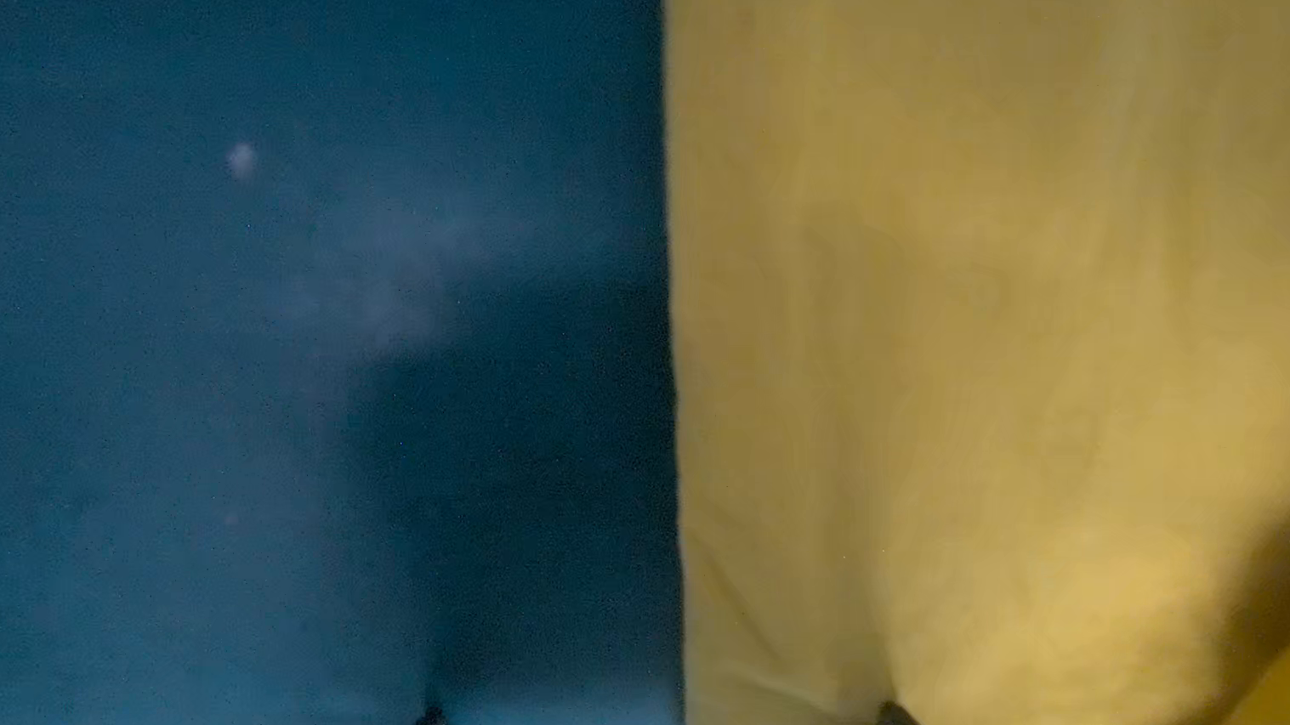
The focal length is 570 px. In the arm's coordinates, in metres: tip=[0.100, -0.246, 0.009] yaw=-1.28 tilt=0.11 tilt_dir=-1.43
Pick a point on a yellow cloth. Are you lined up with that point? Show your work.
Yellow cloth: at (1078, 171)
Where the gripper would land: (660, 690)
Error right in the picture ≈ 0.046 m
Error up in the picture ≈ 0.078 m
Picture right, in the arm's axes = (cos(yaw), sin(yaw)) = (cos(-1.28), sin(-1.28)) = (0.287, -0.958)
Picture up, in the arm's axes = (-sin(yaw), cos(yaw)) = (0.958, 0.287)
Move = error right · picture right + error up · picture up = 0.046 · (0.287, -0.958) + 0.078 · (0.958, 0.287) = (0.088, -0.022) m
Target = tip + move = (0.100, -0.246) + (0.088, -0.022) = (0.188, -0.268) m
Distance to move = √(0.088² + (-0.022)²) = 0.091 m
Lined up (within 0.02 m)? 0.091 ≥ 0.02, so no
